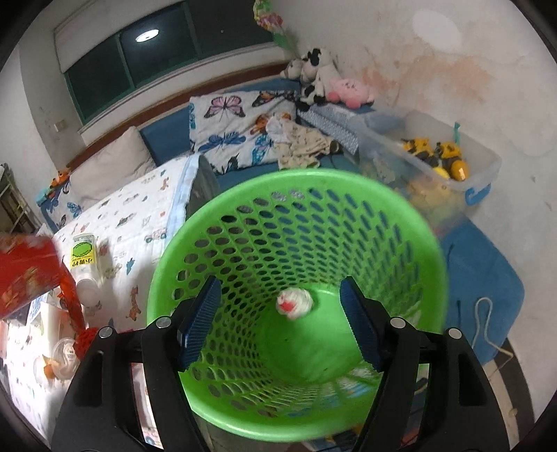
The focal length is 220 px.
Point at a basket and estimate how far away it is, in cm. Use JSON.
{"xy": [244, 216], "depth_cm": 29.2}
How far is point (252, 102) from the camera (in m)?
1.064
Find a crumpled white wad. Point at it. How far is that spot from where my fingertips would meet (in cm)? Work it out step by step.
Where the fingertips would meet: at (282, 284), depth ≈ 12.9 cm
Crumpled white wad: at (294, 303), depth ≈ 35.9 cm
Ahead = object depth - fingertip depth = 35.9 - 12.9 = 23.0 cm
Right of the fingertips ≈ 2.3 cm
Down from the fingertips ≈ 10.0 cm
Total distance = √(ahead² + right² + down²) = √(23.0² + 2.3² + 10.0²) = 25.2 cm
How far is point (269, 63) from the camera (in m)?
1.527
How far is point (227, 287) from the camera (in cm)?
30.6
